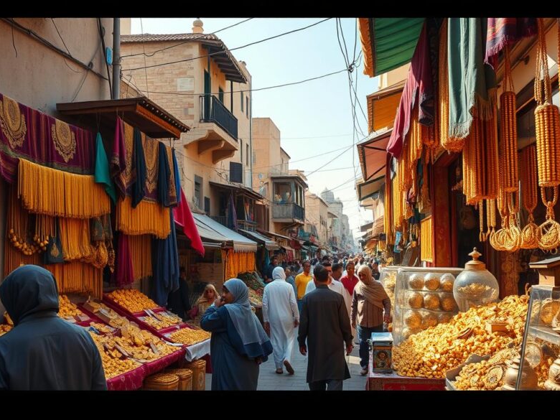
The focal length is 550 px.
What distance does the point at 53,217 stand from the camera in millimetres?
5947

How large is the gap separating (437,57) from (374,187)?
13337 millimetres

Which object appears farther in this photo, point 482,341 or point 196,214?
point 196,214

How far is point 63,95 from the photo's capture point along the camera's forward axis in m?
7.13

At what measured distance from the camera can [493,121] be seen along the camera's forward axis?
4.05 m

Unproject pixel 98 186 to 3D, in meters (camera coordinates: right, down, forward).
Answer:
(-2.21, -0.29, 6.56)

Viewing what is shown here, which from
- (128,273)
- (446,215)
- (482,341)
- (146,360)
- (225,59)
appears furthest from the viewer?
(225,59)

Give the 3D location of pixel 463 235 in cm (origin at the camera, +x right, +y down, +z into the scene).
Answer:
(294, 40, 902)

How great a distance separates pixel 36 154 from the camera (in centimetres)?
562

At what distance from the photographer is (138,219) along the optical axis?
290 inches

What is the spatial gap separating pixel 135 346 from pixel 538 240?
4450mm

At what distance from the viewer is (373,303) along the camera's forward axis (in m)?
7.96

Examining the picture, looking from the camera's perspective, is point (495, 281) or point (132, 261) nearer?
point (495, 281)

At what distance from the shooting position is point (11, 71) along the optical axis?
19.6ft

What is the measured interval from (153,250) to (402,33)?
5019 mm

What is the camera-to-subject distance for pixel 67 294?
658 cm

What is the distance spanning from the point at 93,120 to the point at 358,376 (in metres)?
5.29

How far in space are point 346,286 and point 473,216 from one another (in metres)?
2.60

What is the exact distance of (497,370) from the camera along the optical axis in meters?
4.33

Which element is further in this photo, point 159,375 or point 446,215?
point 446,215

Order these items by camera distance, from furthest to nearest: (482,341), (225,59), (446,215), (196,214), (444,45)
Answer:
(225,59), (196,214), (446,215), (482,341), (444,45)

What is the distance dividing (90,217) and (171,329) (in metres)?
2.01

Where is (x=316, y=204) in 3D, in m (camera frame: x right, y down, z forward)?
(4.18, -0.57, 62.99)
